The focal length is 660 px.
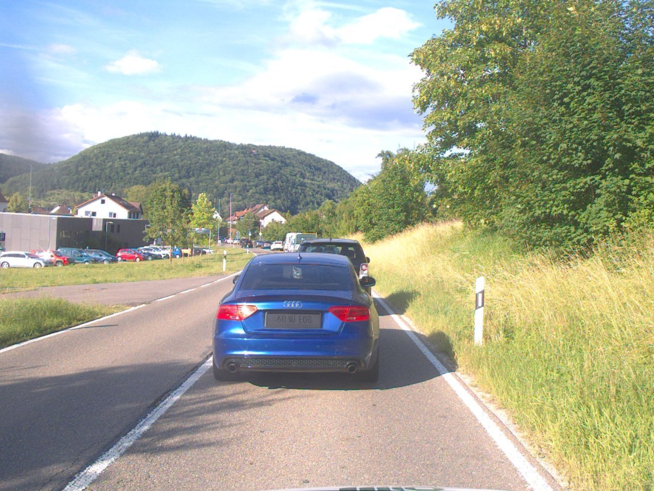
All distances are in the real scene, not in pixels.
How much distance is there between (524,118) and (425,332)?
1057cm

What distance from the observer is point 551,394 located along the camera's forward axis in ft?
20.1

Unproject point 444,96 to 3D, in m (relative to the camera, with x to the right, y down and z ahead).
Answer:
(4.23, -5.08, 23.49)

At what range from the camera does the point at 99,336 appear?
10.8 meters

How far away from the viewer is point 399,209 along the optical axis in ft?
185

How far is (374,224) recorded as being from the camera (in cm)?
6628

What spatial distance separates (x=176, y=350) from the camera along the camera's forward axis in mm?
9380

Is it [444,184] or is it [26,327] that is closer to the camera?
[26,327]

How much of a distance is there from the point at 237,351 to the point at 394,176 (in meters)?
51.5

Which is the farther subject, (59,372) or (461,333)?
(461,333)

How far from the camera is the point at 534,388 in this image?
636 cm

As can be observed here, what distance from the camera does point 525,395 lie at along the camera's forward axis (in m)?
6.14

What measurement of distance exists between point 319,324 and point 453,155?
21.7 meters

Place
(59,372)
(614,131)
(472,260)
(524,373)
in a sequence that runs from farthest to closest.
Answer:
1. (472,260)
2. (614,131)
3. (59,372)
4. (524,373)

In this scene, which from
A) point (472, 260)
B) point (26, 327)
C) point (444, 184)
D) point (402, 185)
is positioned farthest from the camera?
point (402, 185)

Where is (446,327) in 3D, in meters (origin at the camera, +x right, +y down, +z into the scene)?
(1.97, 1.29, 10.76)

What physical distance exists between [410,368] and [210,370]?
7.97 feet

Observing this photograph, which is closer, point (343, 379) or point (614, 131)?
point (343, 379)

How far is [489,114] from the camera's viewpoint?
21.8 m

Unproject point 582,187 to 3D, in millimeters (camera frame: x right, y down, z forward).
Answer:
(6632, -1435, 16858)

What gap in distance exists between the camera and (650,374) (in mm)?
6076

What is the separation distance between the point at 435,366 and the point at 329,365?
2388 millimetres

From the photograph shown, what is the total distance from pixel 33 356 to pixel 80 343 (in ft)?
4.01
